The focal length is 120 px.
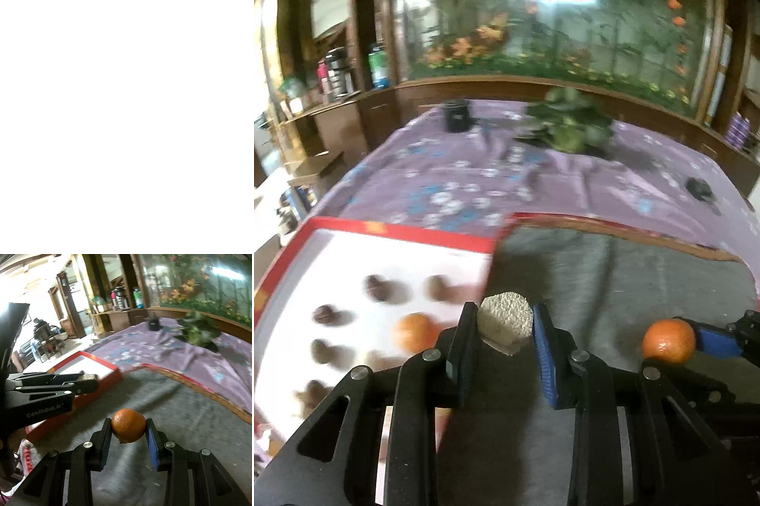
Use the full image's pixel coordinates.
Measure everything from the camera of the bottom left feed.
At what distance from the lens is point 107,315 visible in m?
2.00

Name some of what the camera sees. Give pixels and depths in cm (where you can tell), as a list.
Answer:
- grey mat (173, 418): 17.4 cm
- orange (128, 425): 9.8 cm
- tray (106, 370)

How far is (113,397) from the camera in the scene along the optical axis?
0.771 ft

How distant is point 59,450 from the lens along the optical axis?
16.0 centimetres

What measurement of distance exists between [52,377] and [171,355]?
29.9 cm

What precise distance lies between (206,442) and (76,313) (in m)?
4.09

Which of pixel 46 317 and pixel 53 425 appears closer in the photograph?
pixel 53 425

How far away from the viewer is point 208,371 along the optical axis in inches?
9.45

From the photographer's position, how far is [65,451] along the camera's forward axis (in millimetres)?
159

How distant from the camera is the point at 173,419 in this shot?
0.568 ft

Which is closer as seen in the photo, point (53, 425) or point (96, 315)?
point (53, 425)

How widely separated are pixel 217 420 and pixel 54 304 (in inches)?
208.12

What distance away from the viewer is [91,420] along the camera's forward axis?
0.658 feet

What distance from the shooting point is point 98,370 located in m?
0.32

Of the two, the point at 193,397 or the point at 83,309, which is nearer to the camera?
the point at 193,397

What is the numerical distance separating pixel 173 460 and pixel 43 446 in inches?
9.23

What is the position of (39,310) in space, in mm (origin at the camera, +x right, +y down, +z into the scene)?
(-3261, -2790, 3069)

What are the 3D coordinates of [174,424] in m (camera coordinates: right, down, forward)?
(0.075, 0.069, 0.166)
